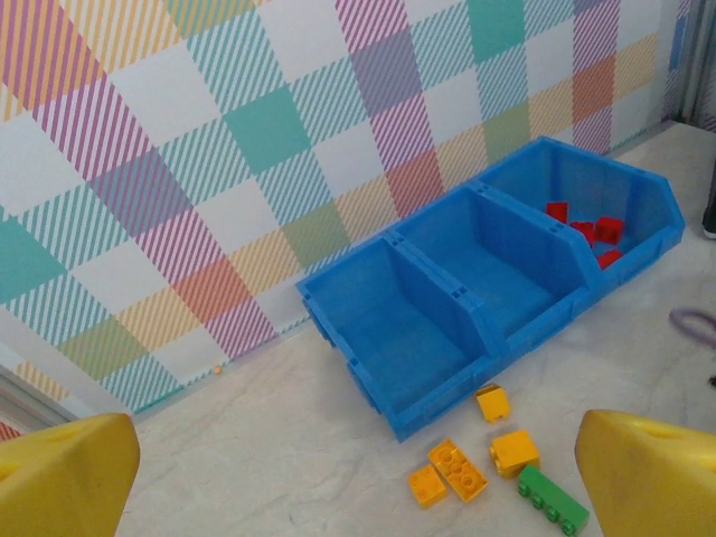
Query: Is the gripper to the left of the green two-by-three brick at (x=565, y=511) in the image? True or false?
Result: true
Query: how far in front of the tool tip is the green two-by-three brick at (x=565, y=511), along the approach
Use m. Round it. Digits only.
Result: 0.19
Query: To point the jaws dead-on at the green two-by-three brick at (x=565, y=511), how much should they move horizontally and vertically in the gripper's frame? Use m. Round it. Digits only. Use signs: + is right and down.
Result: 0.20, 0.30
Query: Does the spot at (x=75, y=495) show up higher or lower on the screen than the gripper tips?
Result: lower
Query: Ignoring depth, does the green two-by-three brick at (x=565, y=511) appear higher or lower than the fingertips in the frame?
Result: lower
